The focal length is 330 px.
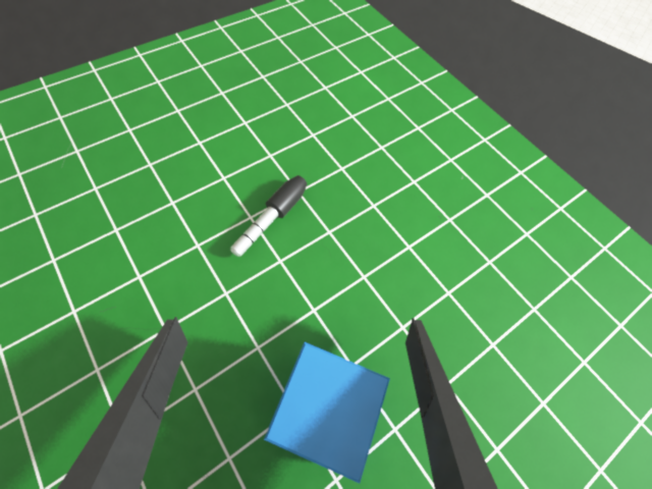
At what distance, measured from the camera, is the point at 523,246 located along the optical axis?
0.176 meters

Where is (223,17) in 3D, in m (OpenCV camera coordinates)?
(-0.075, -0.166, 0.243)

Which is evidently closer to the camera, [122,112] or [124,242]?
[124,242]

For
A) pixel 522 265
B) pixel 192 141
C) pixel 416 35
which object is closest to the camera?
pixel 522 265

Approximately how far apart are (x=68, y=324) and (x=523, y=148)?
26.0cm

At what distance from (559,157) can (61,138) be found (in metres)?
0.295

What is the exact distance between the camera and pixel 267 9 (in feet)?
0.823

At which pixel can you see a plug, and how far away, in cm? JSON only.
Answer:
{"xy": [275, 210], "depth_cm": 16.7}

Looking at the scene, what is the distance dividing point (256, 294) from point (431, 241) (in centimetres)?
9.3

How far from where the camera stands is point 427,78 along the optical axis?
8.98 inches

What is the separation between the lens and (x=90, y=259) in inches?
6.26

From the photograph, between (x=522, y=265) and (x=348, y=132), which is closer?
(x=522, y=265)

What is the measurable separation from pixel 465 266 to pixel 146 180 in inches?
6.85

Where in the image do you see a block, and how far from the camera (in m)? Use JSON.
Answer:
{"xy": [329, 412], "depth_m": 0.108}

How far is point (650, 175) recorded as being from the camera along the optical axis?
20.4cm

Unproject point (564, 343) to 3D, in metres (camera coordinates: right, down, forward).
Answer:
(0.111, 0.046, 0.155)

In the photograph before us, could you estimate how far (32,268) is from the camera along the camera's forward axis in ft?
0.510

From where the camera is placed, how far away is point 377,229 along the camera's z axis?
175mm

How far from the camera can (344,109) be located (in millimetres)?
211
